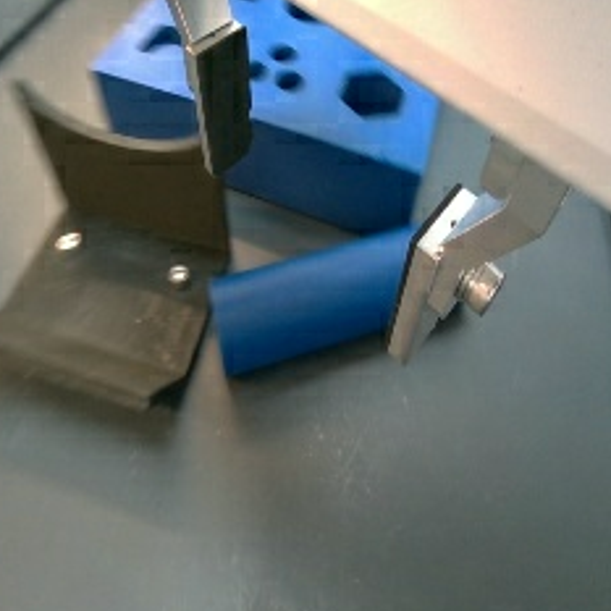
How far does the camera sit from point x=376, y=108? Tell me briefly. The distance from the camera to point x=376, y=108 is 0.296 meters.
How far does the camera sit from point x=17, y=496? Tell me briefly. The distance from the camera to point x=17, y=496 is 0.190 meters.
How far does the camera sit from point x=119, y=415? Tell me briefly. The distance from the camera to point x=119, y=415 is 0.212 meters.
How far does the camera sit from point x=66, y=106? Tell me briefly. The distance from the camera to point x=66, y=106 is 0.334 meters.
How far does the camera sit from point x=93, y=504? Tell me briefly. The distance from the camera to point x=93, y=504 is 0.190 meters.
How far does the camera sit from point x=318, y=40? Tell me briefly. The distance from the camera to point x=318, y=40 is 0.300 meters.
